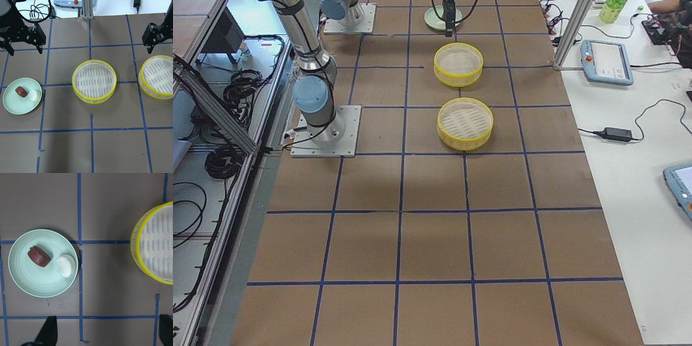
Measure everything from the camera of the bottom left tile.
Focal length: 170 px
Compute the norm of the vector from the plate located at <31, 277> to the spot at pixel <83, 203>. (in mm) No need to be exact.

269 mm.

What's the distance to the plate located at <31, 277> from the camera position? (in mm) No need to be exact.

511 mm.

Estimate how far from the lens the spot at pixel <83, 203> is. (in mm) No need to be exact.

484 mm.

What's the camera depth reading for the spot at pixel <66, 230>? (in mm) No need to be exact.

497 mm.

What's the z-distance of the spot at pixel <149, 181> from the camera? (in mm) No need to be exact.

469 mm.

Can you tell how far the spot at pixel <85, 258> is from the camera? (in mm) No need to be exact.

507 mm.

